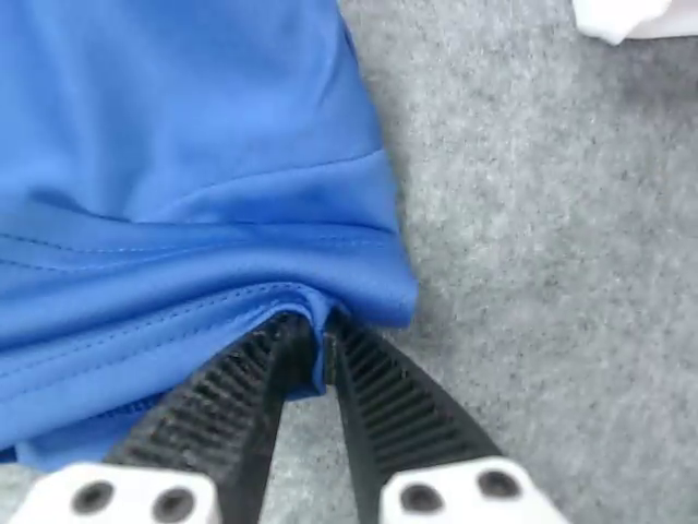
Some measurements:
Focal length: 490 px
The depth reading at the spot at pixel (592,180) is 141 millimetres.
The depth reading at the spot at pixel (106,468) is 77 millimetres.
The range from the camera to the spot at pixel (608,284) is 139 millimetres.
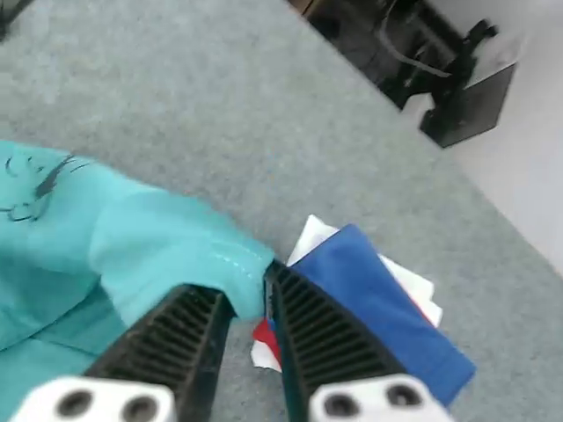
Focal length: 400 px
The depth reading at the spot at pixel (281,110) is 415 millimetres.
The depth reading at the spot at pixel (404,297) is 355 millimetres.
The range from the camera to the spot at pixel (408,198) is 456 millimetres.
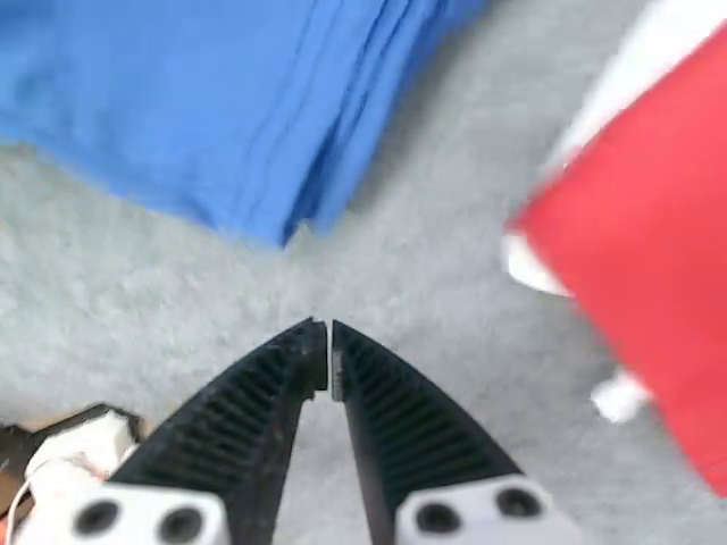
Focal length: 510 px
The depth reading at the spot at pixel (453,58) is 170 millimetres.
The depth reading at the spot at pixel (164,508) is 74 millimetres.
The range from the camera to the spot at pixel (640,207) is 147 millimetres.
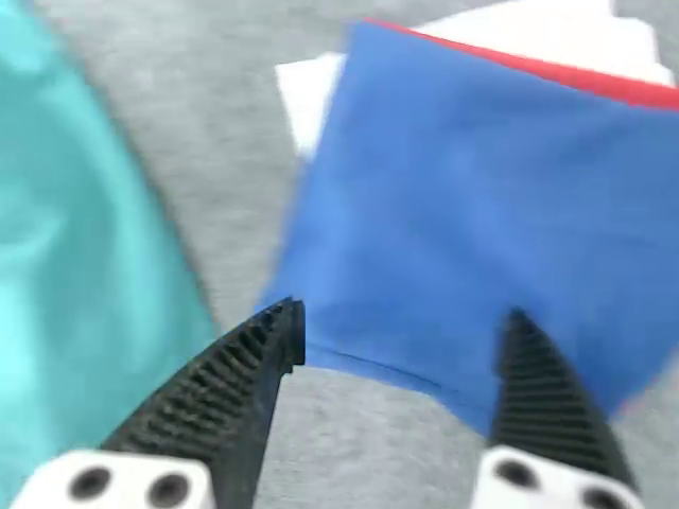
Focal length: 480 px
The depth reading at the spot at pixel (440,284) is 208 millimetres.
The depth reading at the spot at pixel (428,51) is 203 millimetres.
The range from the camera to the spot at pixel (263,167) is 249 millimetres.
